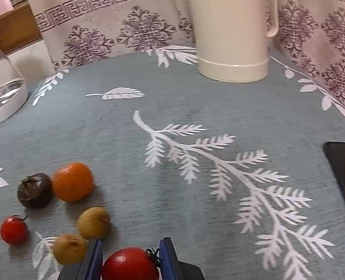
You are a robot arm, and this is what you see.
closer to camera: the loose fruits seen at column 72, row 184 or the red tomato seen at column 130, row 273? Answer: The red tomato
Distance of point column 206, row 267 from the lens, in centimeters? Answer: 14.9 centimeters
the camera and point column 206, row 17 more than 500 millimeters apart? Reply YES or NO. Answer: NO
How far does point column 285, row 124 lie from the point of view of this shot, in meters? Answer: 0.269 meters
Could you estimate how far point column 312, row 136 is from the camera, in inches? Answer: 9.7 inches
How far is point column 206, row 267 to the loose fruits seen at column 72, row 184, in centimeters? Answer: 13.3 centimeters
